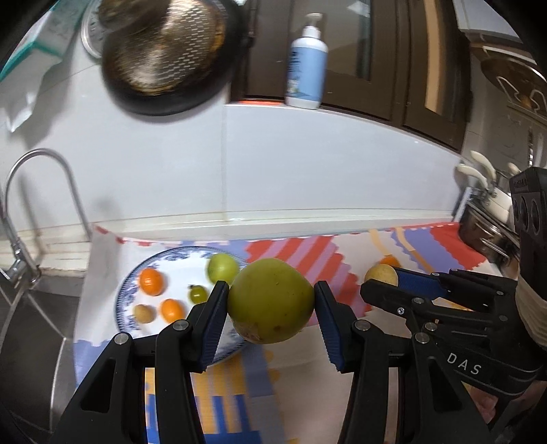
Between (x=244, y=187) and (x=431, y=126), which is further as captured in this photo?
(x=431, y=126)

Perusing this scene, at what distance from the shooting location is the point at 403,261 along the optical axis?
0.379 m

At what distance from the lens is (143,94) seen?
197mm

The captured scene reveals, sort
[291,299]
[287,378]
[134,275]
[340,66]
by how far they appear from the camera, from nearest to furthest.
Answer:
[291,299] < [287,378] < [134,275] < [340,66]

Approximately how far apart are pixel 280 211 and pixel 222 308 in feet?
0.998

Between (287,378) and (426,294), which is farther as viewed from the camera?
(287,378)

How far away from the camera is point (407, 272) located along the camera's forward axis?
141 millimetres

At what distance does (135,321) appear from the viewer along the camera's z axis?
21.9 cm

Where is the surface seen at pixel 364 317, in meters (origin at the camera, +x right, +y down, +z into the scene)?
(0.136, 0.125, 0.268)

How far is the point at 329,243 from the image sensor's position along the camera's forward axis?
1.330 feet

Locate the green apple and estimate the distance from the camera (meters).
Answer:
[270,301], 0.099 meters

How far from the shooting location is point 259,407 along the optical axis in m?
0.162

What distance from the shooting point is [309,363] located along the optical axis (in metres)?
0.210

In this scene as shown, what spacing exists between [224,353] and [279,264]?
0.521 feet

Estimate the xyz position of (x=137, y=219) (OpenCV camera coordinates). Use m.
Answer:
(-0.249, -0.024, 0.334)

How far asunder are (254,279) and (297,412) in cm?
17.6

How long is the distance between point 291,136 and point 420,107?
0.396 metres

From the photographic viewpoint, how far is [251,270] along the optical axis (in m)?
0.111
